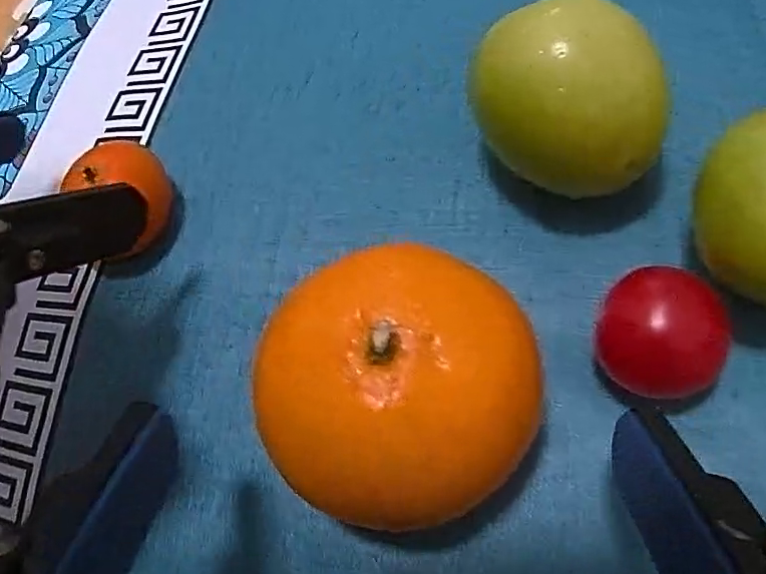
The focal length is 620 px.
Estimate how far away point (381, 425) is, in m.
0.11
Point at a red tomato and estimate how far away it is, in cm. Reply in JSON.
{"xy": [663, 332], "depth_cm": 12.5}
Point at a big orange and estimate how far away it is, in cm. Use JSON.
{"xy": [397, 384], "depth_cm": 10.7}
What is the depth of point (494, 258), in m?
0.17
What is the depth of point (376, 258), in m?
0.12
